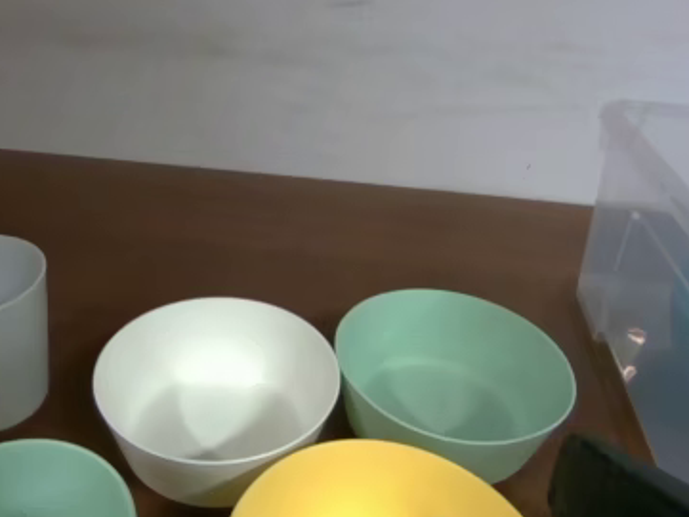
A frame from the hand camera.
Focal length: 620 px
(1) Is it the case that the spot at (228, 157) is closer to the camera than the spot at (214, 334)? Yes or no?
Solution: No.
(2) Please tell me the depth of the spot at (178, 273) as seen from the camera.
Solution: 455 millimetres.
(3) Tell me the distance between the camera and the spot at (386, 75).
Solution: 579 millimetres.
